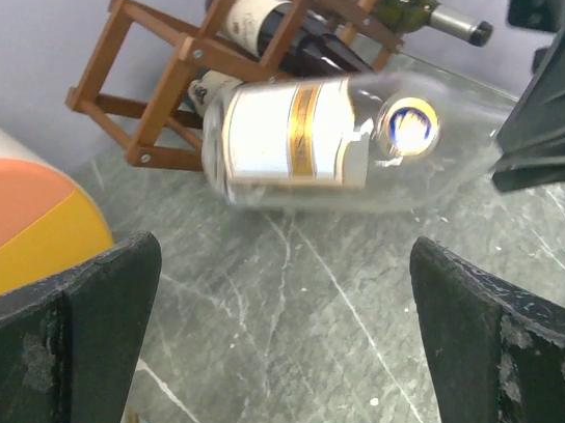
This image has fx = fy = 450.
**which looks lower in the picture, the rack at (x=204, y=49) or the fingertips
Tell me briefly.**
The fingertips are lower in the picture.

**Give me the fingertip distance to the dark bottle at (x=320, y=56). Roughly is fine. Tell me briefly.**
About 38 cm.

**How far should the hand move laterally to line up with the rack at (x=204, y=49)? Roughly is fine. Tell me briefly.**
Probably 8 cm left.

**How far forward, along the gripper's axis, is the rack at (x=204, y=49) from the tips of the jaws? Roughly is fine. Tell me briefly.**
25 cm.

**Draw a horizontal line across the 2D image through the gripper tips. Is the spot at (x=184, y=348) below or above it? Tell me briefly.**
The spot at (x=184, y=348) appears below the gripper tips in the 2D image.

